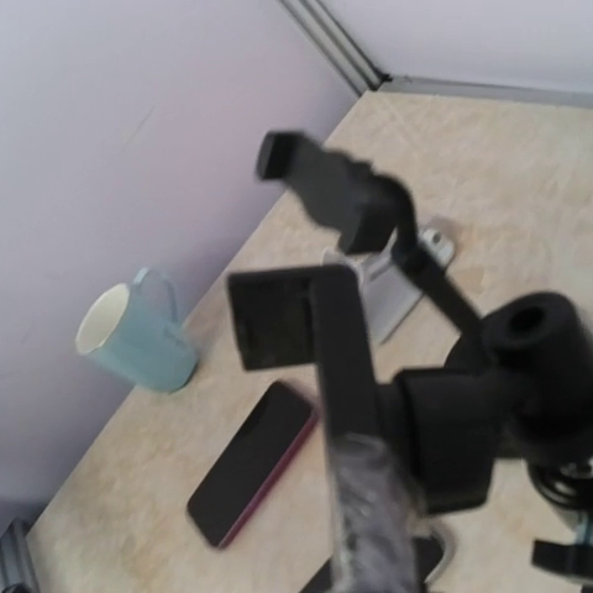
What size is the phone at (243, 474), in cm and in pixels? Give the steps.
Physical span ≈ 14.5 cm
Opposite edges: (202, 533), (299, 395)
Span in pixels = √((299 − 202)² + (533 − 395)²) = 169 px
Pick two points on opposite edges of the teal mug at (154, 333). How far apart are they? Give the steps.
Physical span ≈ 12.3 cm
Opposite edges: (96, 300), (196, 357)
Span in pixels = √((196 − 96)² + (357 − 300)²) = 115 px
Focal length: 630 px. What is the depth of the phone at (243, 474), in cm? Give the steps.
Distance = focal length × physical span / span in pixels = 630 × 14.5 / 169 = 54.1 cm
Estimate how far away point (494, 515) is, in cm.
37.3
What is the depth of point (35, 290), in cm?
68.3
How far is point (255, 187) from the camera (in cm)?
79.9
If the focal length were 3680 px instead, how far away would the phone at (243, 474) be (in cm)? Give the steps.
Distance = focal length × physical span / span in pixels = 3680 × 14.5 / 169 = 315.7 cm
